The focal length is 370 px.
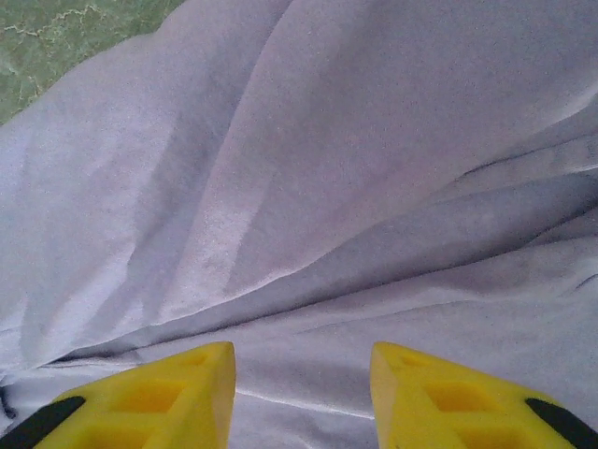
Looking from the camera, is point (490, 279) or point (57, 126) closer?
point (490, 279)

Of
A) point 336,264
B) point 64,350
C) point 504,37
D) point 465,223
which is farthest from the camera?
point 64,350

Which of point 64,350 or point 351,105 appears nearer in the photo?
point 351,105

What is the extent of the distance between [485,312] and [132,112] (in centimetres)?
16.8

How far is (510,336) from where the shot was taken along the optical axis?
147 mm

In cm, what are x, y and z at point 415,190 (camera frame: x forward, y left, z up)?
(13.5, -4.1, 1.1)

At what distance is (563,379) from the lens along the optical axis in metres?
0.148

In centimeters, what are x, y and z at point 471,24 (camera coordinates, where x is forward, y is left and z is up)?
(11.0, -5.1, 6.0)

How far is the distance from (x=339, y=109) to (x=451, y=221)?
0.191 ft

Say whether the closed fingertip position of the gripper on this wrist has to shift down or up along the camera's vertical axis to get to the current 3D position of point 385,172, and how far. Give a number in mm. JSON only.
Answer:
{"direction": "up", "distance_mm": 53}

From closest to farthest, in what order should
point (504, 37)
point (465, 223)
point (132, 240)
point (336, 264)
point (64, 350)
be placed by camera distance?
point (504, 37) → point (465, 223) → point (336, 264) → point (132, 240) → point (64, 350)

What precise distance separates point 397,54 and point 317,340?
0.127 meters

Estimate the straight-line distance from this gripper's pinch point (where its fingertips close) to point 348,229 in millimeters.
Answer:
66

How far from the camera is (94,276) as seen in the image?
7.81 inches

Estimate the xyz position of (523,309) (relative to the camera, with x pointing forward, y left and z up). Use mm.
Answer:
(141, -86, -34)

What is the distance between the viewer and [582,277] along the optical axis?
13.0 centimetres

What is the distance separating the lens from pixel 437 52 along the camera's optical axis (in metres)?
0.116

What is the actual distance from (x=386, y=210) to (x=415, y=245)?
0.060 ft

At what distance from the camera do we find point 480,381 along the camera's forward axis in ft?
0.228

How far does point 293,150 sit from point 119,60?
8.0cm

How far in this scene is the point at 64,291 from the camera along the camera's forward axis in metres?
0.210

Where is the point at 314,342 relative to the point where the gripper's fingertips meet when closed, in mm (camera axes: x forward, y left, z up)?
(82, -5, -23)

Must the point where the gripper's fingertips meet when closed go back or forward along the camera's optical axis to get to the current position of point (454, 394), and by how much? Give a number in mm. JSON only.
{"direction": "back", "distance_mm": 22}

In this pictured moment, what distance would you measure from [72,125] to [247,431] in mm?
191

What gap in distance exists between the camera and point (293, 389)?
192mm

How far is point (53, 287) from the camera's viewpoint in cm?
21.2
